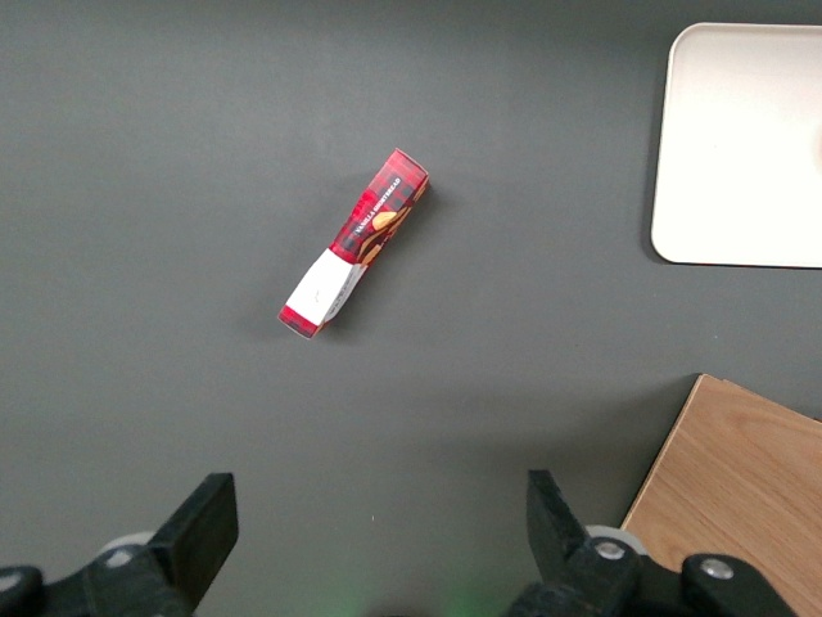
1. how much sideways and how much vertical for the gripper to target the red cookie box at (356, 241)
Reply in plain English.
Move 4.3 cm to the left and 7.0 cm up to align with the red cookie box.
2. how far in front of the tool tip is the red cookie box, along the approach
Reply in plain English.
Roughly 34.1 cm.
